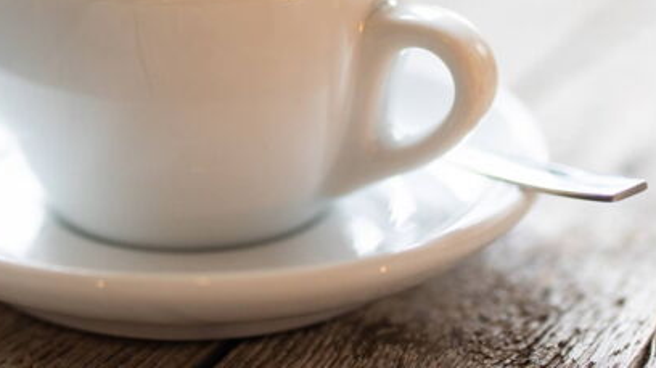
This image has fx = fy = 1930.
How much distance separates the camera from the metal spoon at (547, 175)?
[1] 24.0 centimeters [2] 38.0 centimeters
2
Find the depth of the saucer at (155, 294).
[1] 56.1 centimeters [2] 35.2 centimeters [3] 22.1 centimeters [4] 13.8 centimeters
2
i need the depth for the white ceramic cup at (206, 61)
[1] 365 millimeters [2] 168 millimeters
1
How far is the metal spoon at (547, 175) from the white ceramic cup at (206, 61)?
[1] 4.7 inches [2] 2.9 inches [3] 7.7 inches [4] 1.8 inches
2
